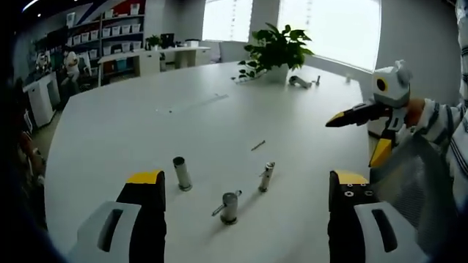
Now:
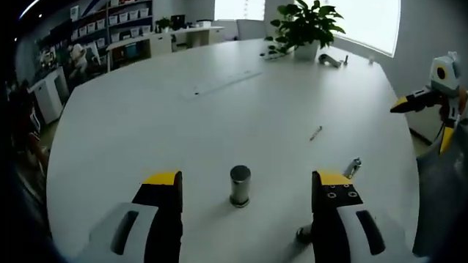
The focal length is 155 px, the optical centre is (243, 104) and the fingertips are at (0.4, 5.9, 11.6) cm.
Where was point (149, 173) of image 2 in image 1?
[132, 174]
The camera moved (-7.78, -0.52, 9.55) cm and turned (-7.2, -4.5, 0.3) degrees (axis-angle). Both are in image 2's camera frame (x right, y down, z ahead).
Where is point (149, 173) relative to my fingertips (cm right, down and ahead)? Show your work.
Same point in image 1: (132, 174)
Lens distortion: too large to triangulate
Estimated depth ≈ 18.4 cm
Right of the camera ≈ -14.2 cm
Down from the camera ≈ 10.3 cm
From the fingertips = (right, down, depth) - fingertips = (-14.2, 10.3, 18.4) - (0.4, 5.9, 11.6) = (-14.6, 4.4, 6.8) cm
Would closing now pinch that exact spot? no
